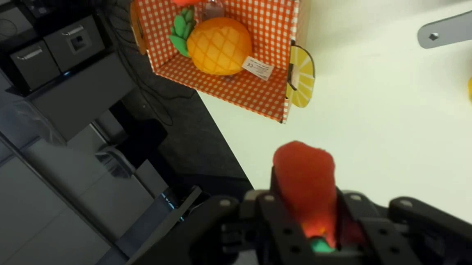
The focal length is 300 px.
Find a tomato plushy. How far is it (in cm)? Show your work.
Pixel: (302, 166)
Edge pixels: (281, 196), (336, 192)
Size in the image = sqrt((336 - 281)**2 + (196 - 192)**2) = 55 px
Physical size ~ 2.6 cm
Distance = focal length * physical size / size in the image = 300 * 2.6 / 55 = 14.2 cm
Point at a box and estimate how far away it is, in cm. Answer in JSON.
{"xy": [269, 24], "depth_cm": 44.6}
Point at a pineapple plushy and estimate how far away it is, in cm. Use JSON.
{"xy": [220, 47], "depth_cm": 44.2}
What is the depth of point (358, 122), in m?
0.49
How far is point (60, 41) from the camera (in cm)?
208.4
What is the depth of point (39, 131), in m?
2.22
